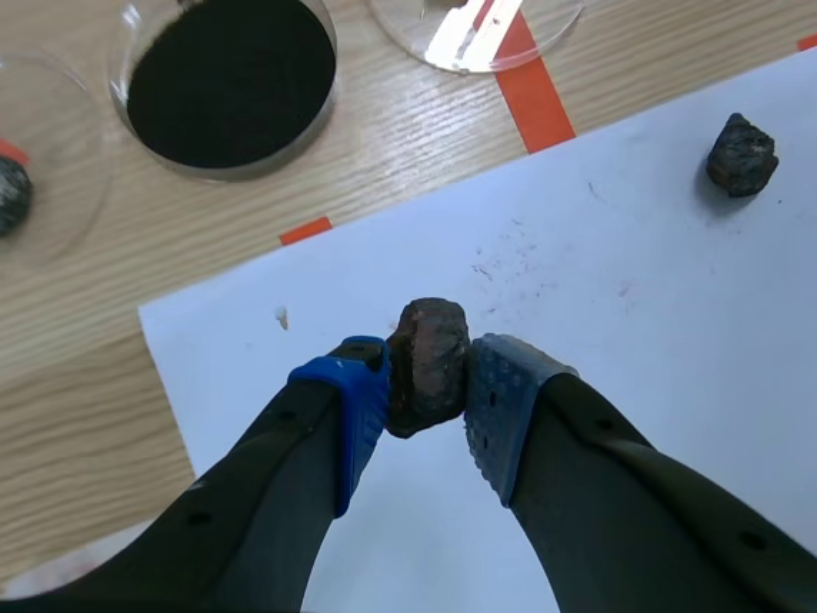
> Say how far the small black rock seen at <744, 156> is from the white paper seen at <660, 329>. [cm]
Close to 6.5 cm.
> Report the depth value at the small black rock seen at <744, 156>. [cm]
Depth: 19.3 cm.
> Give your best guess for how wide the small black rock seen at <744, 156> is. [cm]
Approximately 2.3 cm.
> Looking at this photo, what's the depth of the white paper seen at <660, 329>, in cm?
The depth is 20.5 cm.
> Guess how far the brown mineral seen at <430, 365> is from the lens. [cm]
It's 14.7 cm away.
